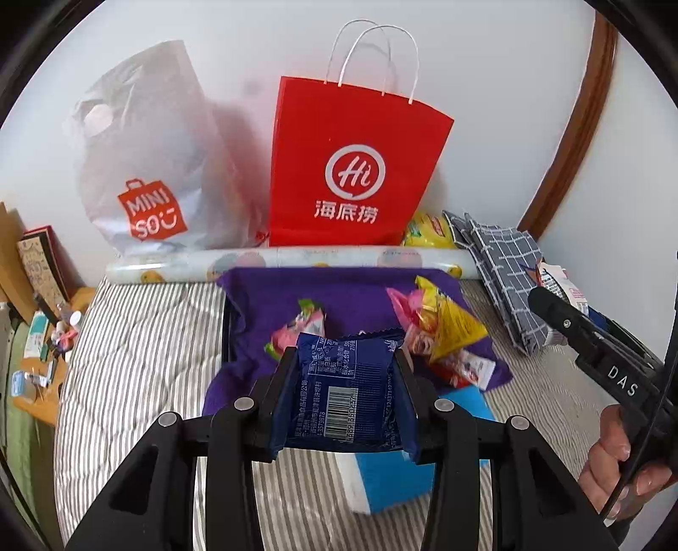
| lens-to-blue snack packet at (345,394) distance (m) | 0.100 |
| foreground pick, the spot at (461,353) vs the spot at (428,207) | spot at (461,353) |
| camera range to the spot at (199,213) (m) | 0.287 |
